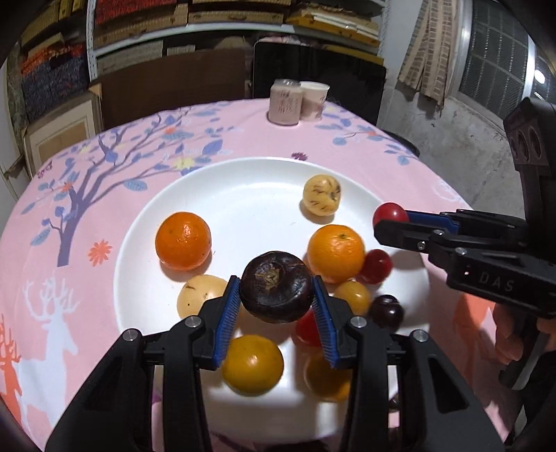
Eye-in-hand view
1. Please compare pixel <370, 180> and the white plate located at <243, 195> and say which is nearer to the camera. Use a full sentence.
When pixel <370, 180> and the white plate located at <243, 195> are compared by distance to the camera, the closer is the white plate located at <243, 195>.
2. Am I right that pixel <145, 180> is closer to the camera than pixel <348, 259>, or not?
No.
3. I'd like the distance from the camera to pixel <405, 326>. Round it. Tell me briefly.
Pixel <405, 326> appears at a camera distance of 0.13 metres.
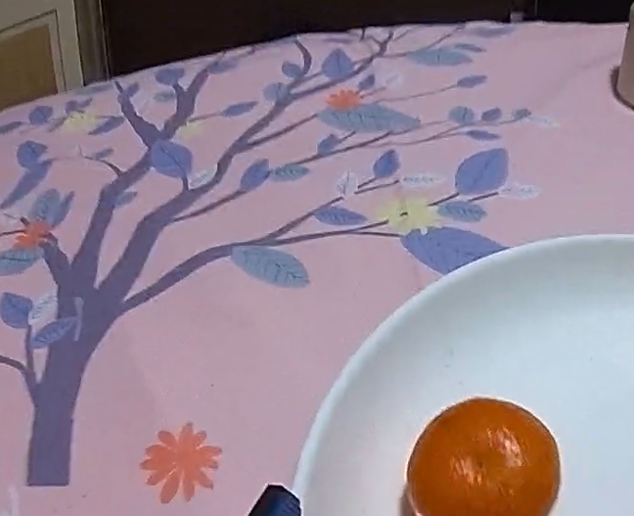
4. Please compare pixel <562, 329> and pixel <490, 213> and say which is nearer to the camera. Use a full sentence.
When pixel <562, 329> and pixel <490, 213> are compared by distance to the camera, the closer is pixel <562, 329>.
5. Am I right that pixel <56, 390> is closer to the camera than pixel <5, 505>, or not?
No.
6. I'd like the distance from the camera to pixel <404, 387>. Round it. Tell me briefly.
Pixel <404, 387> appears at a camera distance of 0.20 metres.
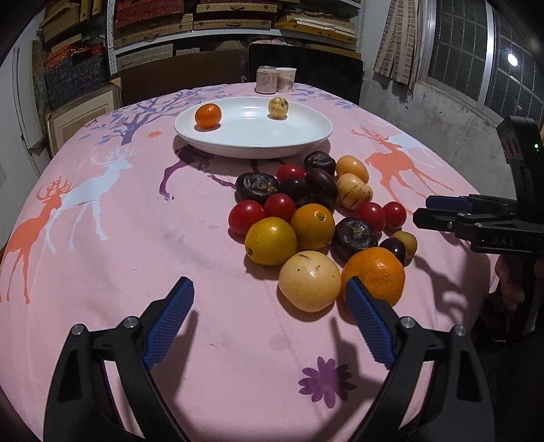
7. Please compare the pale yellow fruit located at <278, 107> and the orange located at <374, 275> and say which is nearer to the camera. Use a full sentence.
When the pale yellow fruit located at <278, 107> and the orange located at <374, 275> are compared by distance to the camera, the closer is the orange.
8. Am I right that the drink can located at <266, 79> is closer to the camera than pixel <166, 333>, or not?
No.
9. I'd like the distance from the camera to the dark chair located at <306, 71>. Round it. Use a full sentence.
The dark chair located at <306, 71> appears at a camera distance of 1.22 metres.
